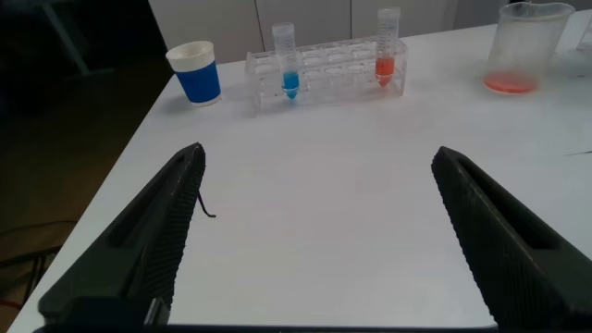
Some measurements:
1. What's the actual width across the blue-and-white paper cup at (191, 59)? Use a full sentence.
The width across the blue-and-white paper cup at (191, 59) works out to 0.063 m.
